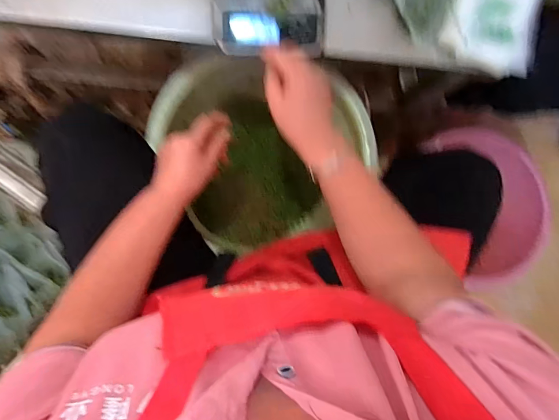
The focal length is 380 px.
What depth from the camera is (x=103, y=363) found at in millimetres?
276

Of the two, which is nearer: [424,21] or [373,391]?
[373,391]

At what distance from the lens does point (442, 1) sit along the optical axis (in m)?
0.538

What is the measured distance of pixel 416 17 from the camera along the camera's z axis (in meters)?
0.538

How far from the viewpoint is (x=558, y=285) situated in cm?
115.7

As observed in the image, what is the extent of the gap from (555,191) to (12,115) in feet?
5.254

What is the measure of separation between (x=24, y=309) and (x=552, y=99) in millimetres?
1414

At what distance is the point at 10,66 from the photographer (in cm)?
67.5

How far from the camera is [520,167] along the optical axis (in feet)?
3.137

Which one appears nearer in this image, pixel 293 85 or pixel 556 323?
pixel 293 85

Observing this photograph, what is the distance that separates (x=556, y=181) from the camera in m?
1.267

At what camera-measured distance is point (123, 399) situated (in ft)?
0.803

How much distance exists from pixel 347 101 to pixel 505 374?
0.519m

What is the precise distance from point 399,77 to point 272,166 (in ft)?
1.125

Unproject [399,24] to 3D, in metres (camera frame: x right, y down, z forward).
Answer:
(0.170, -0.264, 0.550)

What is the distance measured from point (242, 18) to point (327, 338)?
0.418m

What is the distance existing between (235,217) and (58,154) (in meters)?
0.328

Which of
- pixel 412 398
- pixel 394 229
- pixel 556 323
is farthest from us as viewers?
pixel 556 323

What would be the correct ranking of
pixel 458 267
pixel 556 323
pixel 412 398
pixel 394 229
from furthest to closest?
pixel 556 323 → pixel 458 267 → pixel 394 229 → pixel 412 398

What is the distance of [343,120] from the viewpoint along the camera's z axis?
0.670 metres

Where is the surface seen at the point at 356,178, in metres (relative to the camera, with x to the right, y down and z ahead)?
(0.084, -0.035, 0.425)

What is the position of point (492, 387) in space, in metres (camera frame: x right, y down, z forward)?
(0.125, 0.104, 0.231)

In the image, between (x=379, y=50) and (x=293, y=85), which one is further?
(x=379, y=50)
